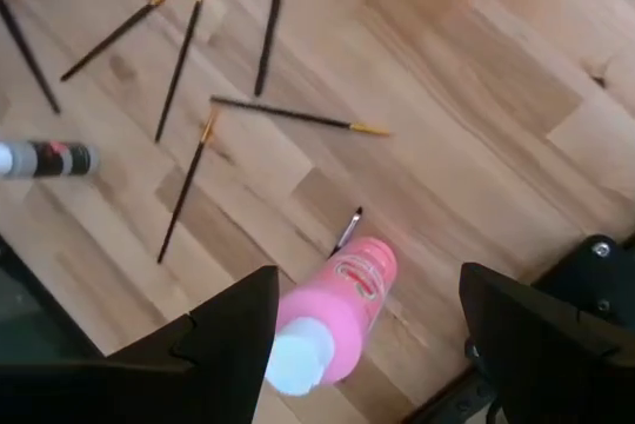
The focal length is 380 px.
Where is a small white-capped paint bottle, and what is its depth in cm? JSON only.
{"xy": [22, 159], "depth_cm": 30.7}
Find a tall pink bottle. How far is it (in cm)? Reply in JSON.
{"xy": [328, 311], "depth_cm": 17.3}
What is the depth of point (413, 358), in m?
0.30
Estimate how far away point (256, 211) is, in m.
0.33
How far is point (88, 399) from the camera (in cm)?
3.7
